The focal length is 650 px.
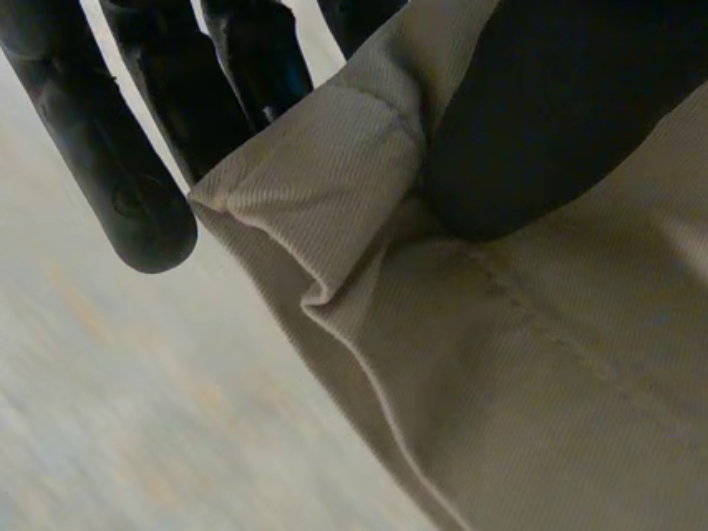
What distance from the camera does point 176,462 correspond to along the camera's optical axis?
2.148 feet

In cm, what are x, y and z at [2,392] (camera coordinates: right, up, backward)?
(-36.3, -13.1, -65.7)

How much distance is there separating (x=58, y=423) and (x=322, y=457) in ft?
0.890

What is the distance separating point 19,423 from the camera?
0.651 m

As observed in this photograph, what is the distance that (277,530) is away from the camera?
65.4 cm

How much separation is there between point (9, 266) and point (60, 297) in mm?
68

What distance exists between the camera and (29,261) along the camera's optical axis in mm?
679

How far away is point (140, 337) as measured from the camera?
66.8cm

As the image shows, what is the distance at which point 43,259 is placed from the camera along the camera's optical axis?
0.680 m

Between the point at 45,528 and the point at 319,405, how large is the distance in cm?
29.9

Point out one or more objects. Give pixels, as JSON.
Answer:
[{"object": "shorts", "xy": [625, 420]}]

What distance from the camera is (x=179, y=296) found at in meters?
0.677

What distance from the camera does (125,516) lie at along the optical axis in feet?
2.114

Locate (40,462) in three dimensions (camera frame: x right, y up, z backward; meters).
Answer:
(-0.318, -0.200, -0.646)

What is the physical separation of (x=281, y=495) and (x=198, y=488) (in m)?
0.084
